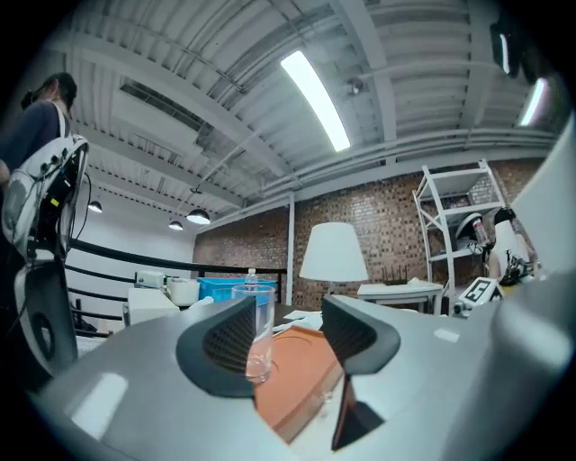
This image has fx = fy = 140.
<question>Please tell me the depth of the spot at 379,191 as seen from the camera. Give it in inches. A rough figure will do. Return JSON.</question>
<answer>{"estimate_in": 76}</answer>
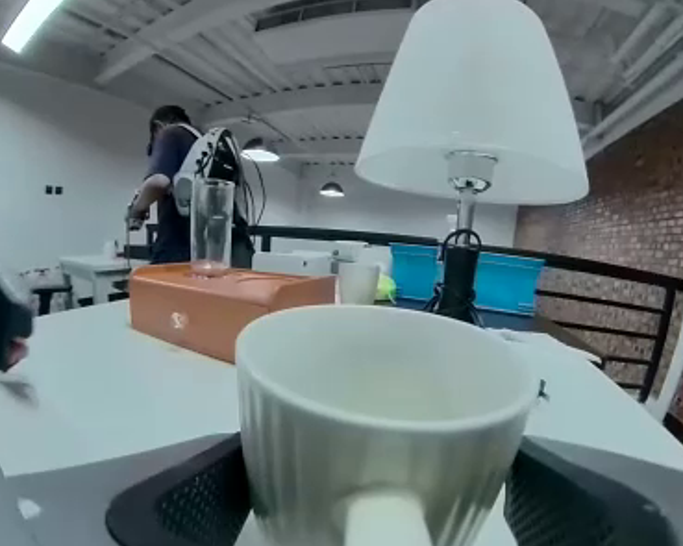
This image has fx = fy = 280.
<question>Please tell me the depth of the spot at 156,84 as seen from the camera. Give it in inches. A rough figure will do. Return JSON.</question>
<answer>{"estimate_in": 125}</answer>
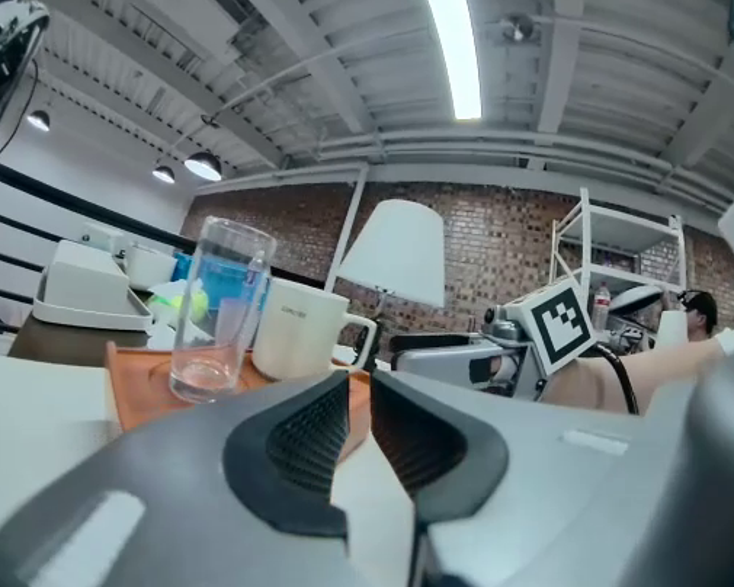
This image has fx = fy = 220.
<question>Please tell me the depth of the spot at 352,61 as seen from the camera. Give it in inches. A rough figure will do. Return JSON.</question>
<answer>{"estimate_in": 55}</answer>
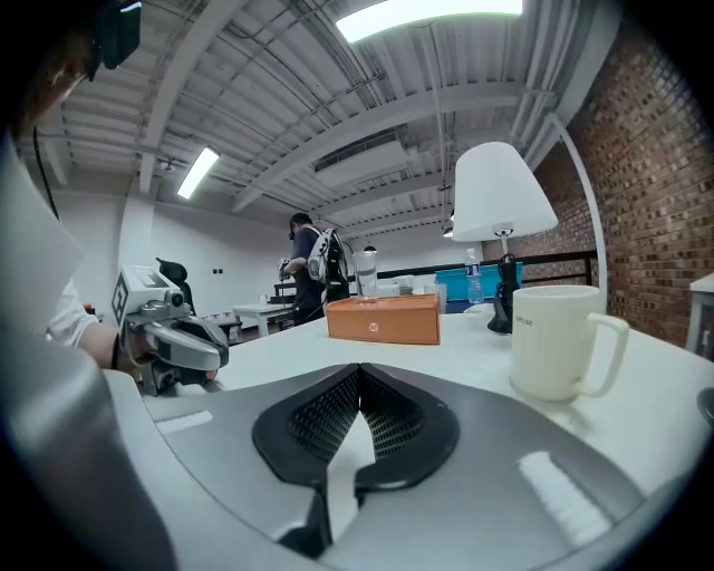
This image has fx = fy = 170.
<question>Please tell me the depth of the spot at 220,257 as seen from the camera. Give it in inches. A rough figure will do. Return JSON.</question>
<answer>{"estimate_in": 116}</answer>
